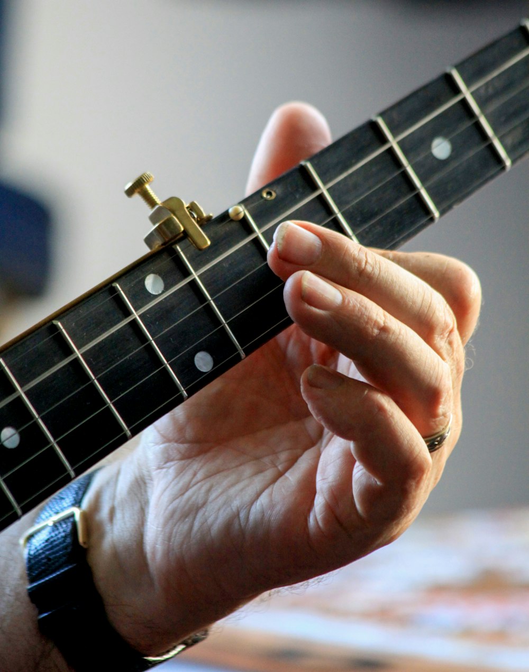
Question: Now determine: the metal buckle or the fret wire near <92, 378>, which is farther from the camera?
Answer: the metal buckle

Question: Need the fret wire near <92, 378>'s length.
Answer: Roughly 1.5 in.

Question: Find the distance between the fret wire near <92, 378> and the metal buckle near <57, 519>.
Answer: Around 3.3 in, point to point.

Question: What is the maximum extent of the metal buckle?
Answer: 0.9 in or so.

